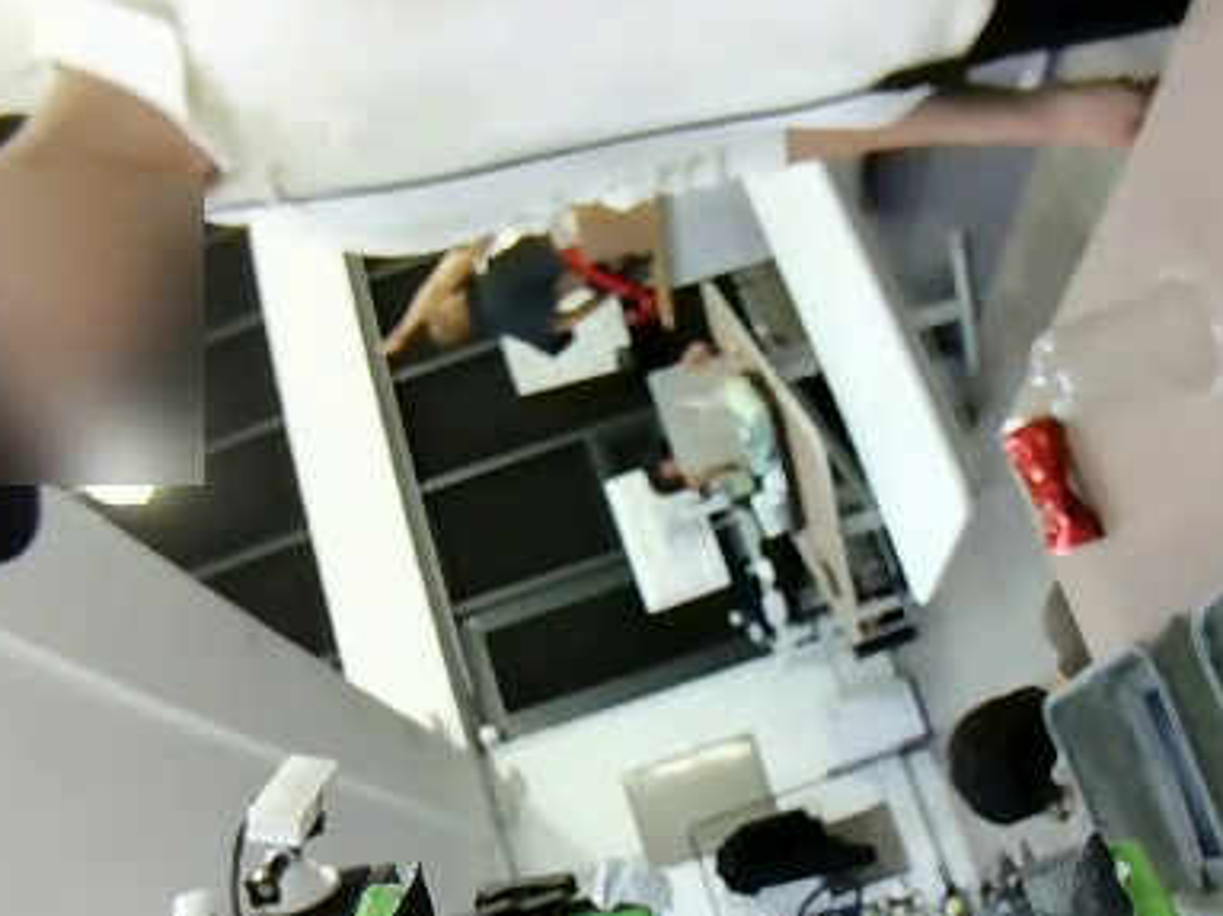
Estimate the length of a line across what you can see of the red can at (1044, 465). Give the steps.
Physical size ≈ 12.3 cm
Endpoints: (1023, 414), (1078, 544)
Size in the image = sqrt((1078 - 1023)^2 + (544 - 414)^2) = 141 px
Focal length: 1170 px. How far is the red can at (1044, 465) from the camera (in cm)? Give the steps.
Depth = focal length * physical size / size in the image = 1170 * 12.3 / 141 = 102.1 cm
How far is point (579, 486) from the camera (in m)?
5.61
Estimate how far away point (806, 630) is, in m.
5.51
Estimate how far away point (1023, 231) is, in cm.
312.2
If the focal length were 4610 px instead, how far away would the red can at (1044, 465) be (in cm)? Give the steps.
Depth = focal length * physical size / size in the image = 4610 * 12.3 / 141 = 402.1 cm
